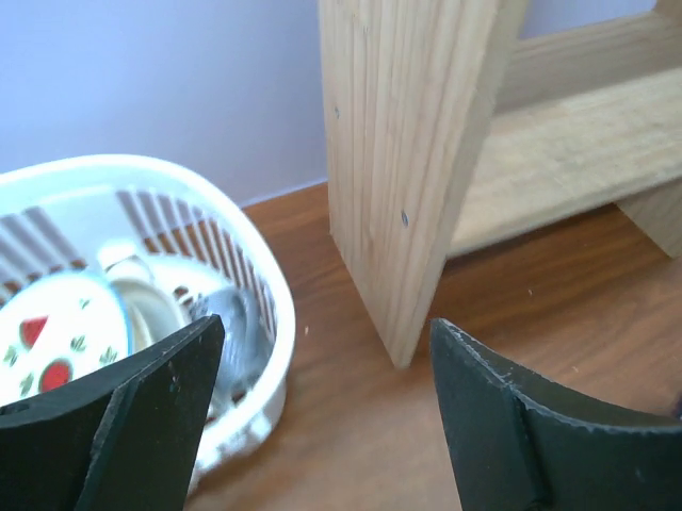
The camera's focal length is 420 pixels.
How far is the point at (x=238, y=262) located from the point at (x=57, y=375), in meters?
0.182 meters.
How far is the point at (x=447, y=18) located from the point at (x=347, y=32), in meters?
0.116 meters.
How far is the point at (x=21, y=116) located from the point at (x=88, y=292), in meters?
0.176 meters.
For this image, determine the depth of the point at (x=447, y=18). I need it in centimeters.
17.5 centimeters.
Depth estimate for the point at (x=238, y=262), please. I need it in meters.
0.394 meters.
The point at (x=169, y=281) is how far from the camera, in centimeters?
45.7 centimeters.
